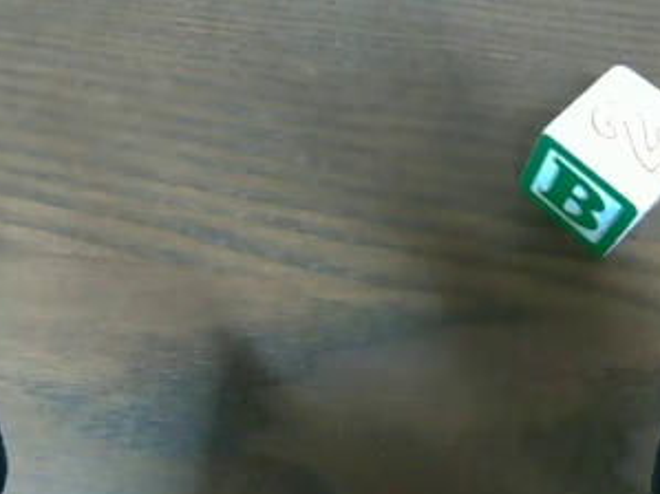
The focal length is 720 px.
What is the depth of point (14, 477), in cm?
16.8
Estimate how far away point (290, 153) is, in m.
0.21
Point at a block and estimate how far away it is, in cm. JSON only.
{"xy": [619, 148], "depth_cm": 17.1}
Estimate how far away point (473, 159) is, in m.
0.20
